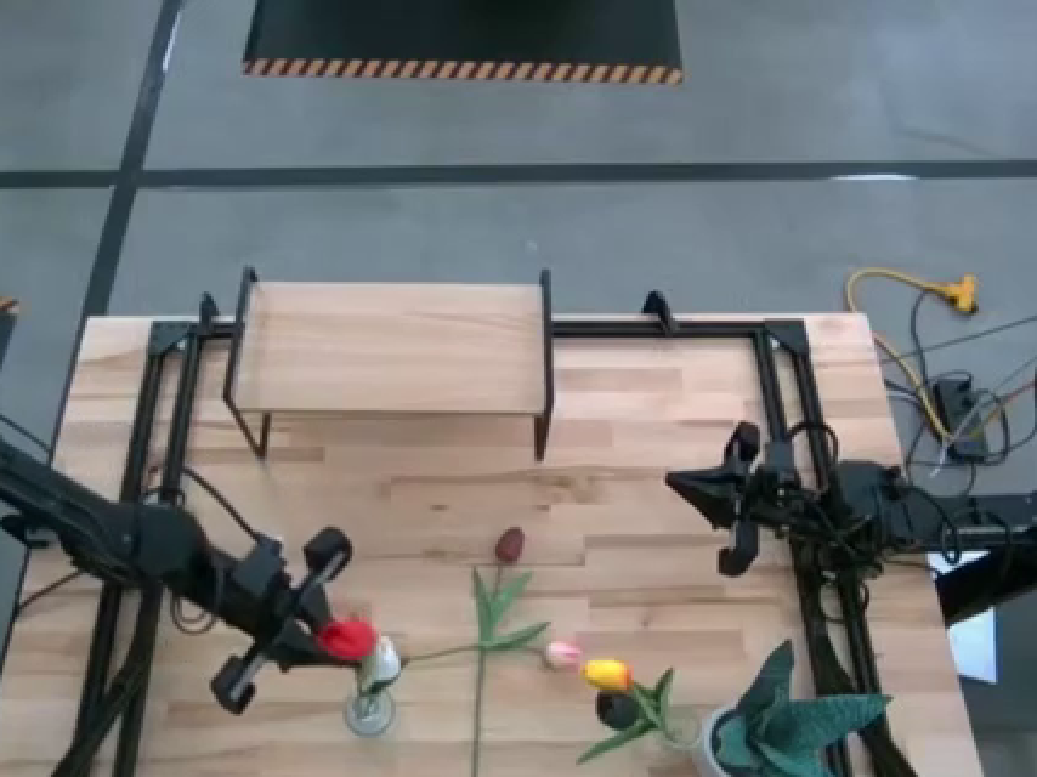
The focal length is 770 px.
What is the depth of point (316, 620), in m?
0.69
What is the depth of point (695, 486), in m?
0.87
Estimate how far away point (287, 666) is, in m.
0.70
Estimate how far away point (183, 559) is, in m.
0.66
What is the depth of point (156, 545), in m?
0.65
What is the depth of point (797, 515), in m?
0.85
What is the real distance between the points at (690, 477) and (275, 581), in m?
0.47
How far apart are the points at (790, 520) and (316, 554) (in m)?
0.52
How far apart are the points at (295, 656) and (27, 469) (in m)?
0.30
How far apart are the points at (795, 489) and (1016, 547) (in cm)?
34.7
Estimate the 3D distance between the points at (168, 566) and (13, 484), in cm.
18.4
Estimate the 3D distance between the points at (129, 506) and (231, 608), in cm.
15.7
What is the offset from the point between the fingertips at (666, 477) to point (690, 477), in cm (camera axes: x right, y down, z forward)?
2.6, 0.0, -0.7
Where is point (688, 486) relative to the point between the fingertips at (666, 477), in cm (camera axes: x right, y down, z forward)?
2.1, 1.0, -1.4
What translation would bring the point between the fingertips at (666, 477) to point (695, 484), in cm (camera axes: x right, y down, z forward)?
2.9, 0.7, -1.5
